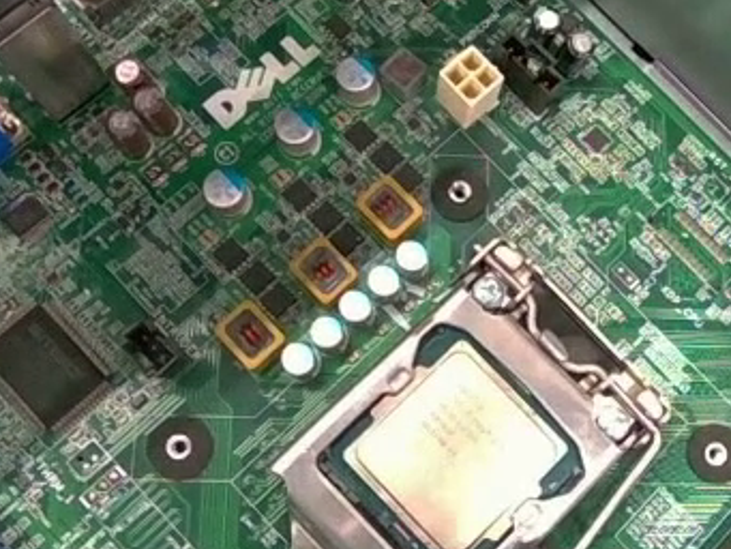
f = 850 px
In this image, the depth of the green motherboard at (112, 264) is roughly 17.7 centimeters.
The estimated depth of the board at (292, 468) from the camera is 16.5 centimeters.
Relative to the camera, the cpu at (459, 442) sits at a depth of 16.2 centimeters.
